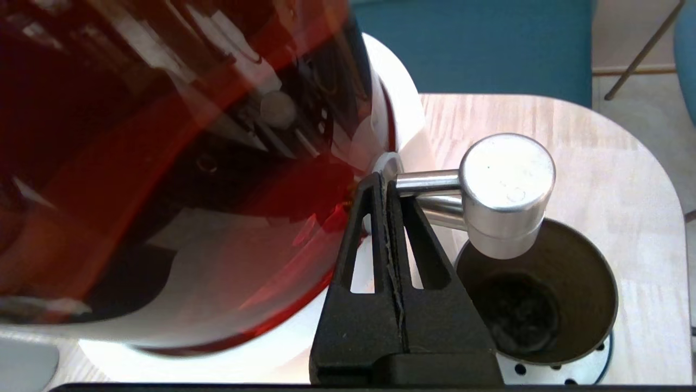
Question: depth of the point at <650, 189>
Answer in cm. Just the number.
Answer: 32.5

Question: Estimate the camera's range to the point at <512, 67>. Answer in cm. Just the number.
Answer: 78.7

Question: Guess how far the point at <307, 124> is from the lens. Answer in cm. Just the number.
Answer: 10.7

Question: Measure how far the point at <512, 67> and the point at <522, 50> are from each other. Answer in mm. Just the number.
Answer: 56

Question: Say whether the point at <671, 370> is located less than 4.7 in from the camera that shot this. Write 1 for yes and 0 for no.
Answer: 0

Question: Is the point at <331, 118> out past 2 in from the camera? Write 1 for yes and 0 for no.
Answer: 1

